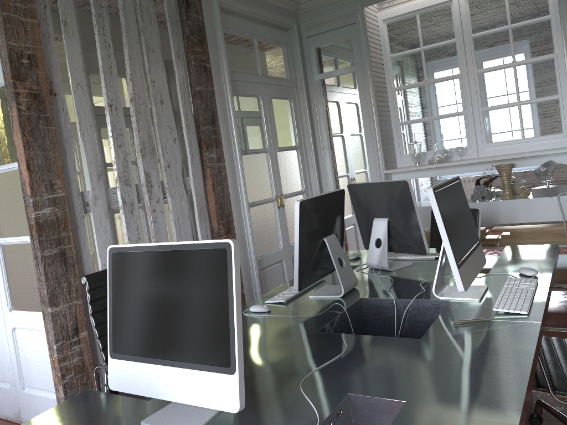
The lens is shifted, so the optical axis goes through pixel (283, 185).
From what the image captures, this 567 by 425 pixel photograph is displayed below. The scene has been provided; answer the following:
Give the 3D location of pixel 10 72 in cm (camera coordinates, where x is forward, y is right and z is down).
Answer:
(225, -125, -52)

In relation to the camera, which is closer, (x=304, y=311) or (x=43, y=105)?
(x=304, y=311)

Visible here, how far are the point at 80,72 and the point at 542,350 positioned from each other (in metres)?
2.60

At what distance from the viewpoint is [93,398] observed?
5.12 feet

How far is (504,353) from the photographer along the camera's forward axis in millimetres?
1457

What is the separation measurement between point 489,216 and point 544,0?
5.83 ft

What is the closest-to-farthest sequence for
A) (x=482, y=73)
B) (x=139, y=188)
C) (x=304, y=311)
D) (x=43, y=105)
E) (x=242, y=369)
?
(x=242, y=369), (x=304, y=311), (x=43, y=105), (x=139, y=188), (x=482, y=73)

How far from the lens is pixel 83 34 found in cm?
433

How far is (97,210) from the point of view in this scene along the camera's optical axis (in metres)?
2.63

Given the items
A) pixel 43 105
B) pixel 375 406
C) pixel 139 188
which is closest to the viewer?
pixel 375 406

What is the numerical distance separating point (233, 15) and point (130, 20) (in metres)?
1.14

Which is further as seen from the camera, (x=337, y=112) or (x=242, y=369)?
(x=337, y=112)

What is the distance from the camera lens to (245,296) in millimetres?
3551

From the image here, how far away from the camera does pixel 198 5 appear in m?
3.43

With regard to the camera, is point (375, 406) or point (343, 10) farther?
point (343, 10)

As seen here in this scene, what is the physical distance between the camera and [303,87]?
458cm

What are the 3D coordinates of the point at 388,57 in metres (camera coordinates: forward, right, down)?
(4.62, 0.99, -1.20)

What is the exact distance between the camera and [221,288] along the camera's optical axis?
4.03 ft

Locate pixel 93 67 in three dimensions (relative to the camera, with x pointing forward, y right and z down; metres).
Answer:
(4.51, -1.74, -1.08)

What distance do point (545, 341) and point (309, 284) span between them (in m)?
1.06

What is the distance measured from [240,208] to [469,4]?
8.67 feet

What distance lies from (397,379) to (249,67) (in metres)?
3.07

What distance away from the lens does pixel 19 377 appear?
303cm
